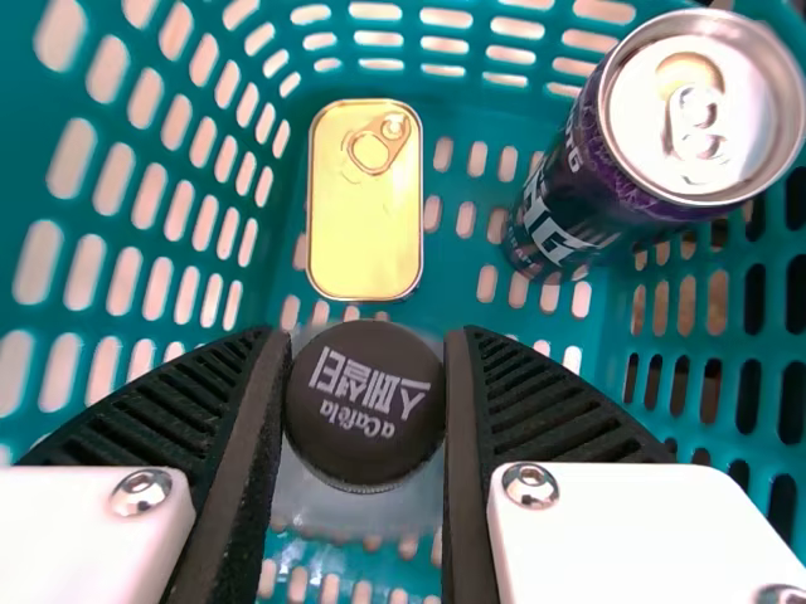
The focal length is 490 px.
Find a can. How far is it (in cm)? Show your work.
Pixel: (686, 122)
Opposite edges: (596, 66), (689, 223)
Apparent size = √((689 − 596)² + (223 − 66)²) = 182 px
True size ≈ 5.0 cm
Distance from the camera = focal length × true size / apparent size = 490 × 5.0 / 182 = 13.5 cm
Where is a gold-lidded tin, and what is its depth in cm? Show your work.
Pixel: (365, 162)
Opposite edges: (365, 100), (365, 301)
Apparent size = 301 − 100 = 201 px
True size ≈ 10.1 cm
Distance from the camera = focal length × true size / apparent size = 490 × 10.1 / 201 = 24.6 cm
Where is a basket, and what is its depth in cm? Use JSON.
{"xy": [158, 116], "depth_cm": 18.0}
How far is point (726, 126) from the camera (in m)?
0.13
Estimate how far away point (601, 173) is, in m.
0.14
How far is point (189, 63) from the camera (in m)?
0.19
